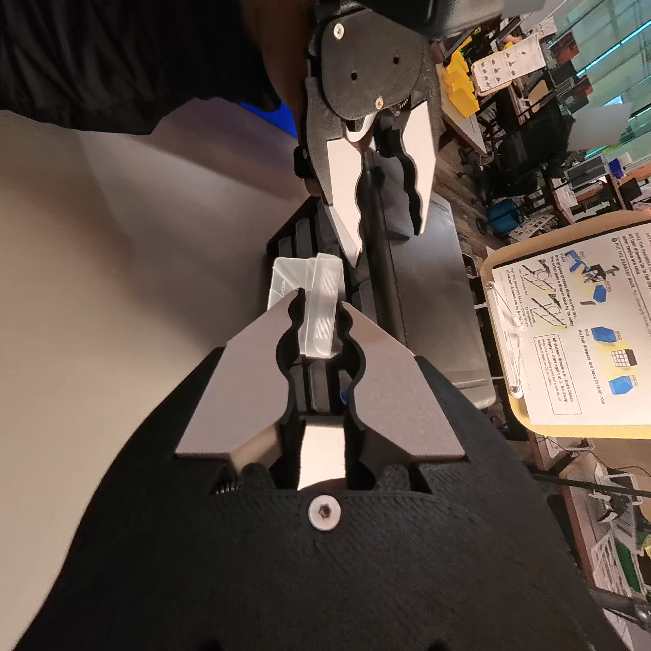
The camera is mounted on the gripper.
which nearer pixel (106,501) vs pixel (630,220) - Pixel (106,501)
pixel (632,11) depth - 167 in
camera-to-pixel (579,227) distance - 18 in
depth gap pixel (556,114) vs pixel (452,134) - 28 in
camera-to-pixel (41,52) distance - 9 in
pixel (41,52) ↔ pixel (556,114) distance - 170 in
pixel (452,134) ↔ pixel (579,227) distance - 90 in
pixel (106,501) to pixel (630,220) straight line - 26 in
